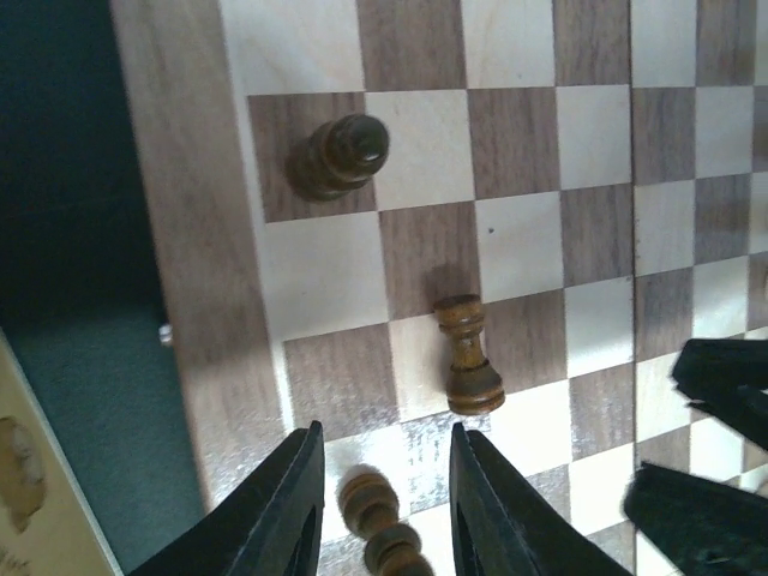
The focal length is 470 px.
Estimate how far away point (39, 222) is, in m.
0.12
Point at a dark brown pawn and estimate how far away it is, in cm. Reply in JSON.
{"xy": [475, 390], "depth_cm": 13.1}
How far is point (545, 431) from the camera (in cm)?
15.5
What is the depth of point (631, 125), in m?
0.15
